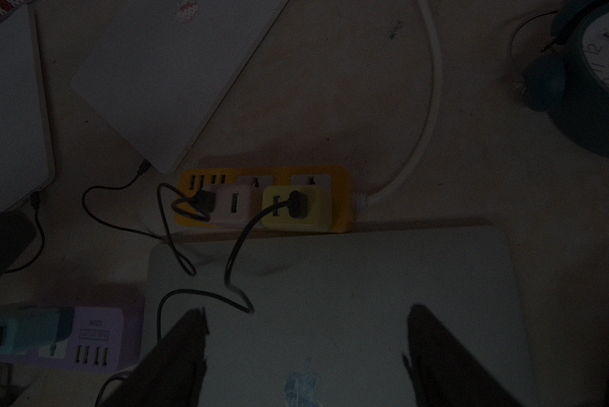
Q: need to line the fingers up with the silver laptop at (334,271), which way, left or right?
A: Right
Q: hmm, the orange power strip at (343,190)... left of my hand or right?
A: Right
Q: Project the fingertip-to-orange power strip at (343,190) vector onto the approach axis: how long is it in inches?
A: 5.1 inches
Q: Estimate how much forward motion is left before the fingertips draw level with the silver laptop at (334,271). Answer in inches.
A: 4.2 inches
